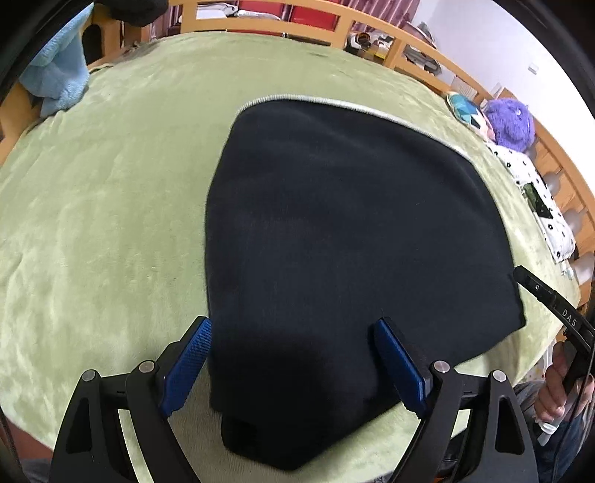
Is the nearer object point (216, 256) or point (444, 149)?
point (216, 256)

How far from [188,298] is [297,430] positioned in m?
0.110

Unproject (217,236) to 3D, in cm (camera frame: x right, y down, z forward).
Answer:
(-4.6, -1.3, 13.2)

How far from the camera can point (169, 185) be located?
0.611ft

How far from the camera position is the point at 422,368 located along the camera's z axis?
6.8 centimetres

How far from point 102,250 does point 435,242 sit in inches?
10.64

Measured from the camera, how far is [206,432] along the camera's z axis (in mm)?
106

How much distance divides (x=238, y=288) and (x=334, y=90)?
490mm

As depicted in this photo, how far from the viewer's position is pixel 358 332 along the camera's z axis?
0.378ft

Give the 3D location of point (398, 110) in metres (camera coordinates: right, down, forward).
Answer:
(0.259, -0.366, 0.439)

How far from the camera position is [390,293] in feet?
0.427

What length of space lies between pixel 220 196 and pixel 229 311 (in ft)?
0.252

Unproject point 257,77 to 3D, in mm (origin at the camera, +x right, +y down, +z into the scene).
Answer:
(-75, -374, 360)

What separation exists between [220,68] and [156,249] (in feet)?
1.544

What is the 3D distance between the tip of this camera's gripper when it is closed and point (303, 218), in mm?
59

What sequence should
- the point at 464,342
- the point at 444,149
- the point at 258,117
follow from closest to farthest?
the point at 464,342, the point at 258,117, the point at 444,149

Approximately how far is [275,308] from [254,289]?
1.5 centimetres

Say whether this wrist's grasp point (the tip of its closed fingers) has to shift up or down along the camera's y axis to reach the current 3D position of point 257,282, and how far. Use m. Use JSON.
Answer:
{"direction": "up", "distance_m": 0.022}

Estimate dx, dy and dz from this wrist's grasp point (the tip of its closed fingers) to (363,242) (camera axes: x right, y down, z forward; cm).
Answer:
(4.4, -4.4, 0.9)

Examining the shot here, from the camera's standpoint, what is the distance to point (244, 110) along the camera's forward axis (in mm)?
186

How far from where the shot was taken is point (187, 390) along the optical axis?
0.242 feet

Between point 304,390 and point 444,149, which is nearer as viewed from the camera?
point 304,390

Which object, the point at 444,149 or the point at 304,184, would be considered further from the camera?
the point at 444,149

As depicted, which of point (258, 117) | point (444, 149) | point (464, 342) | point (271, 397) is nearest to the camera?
point (271, 397)

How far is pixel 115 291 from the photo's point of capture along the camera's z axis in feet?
0.428

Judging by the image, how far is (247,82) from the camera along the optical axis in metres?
0.335

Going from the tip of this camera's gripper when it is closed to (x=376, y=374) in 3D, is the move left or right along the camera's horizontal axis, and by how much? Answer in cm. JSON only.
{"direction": "right", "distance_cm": 4.4}
